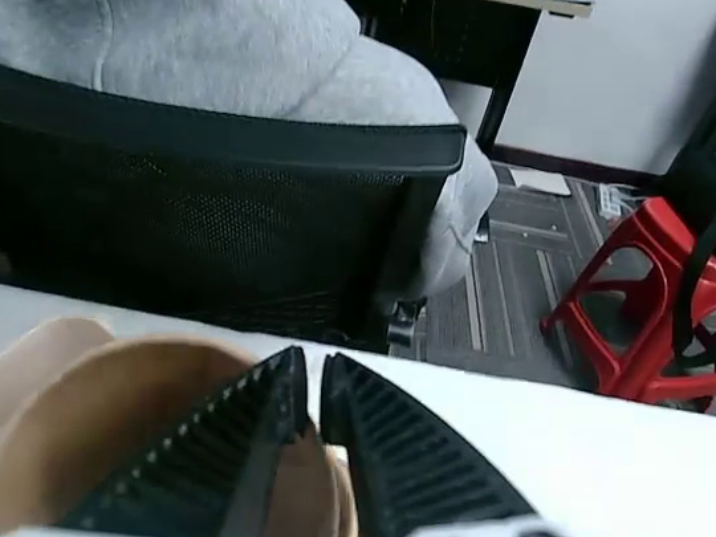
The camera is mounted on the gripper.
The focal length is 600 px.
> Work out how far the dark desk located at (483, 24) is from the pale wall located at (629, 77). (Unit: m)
Around 0.57 m
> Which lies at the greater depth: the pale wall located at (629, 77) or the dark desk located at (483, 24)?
The pale wall
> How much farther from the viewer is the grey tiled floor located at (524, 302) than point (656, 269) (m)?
Around 0.27 m
